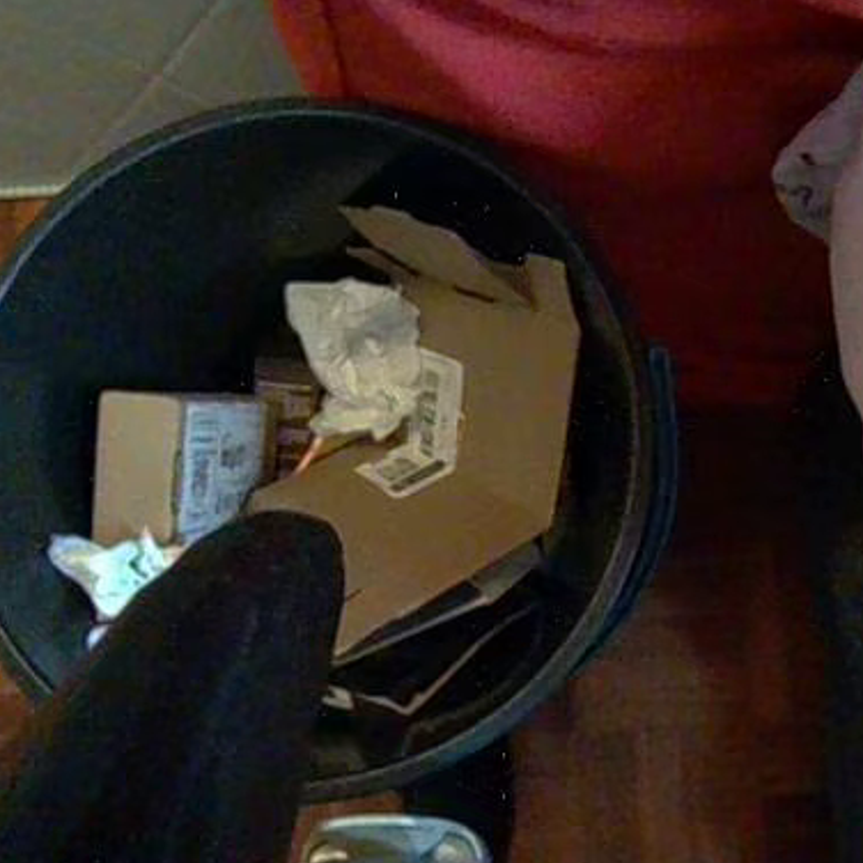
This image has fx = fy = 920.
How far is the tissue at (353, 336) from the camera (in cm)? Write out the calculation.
Actual size ≈ 8.3 cm
Edge pixels: (349, 280), (361, 429)
Apparent size = √((361 − 349)² + (429 − 280)²) = 149 px
Distance from the camera = focal length × actual size / apparent size = 920 × 8.3 / 149 = 51.2 cm
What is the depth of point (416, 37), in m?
0.324
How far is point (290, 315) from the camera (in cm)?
51.4
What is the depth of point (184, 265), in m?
0.466
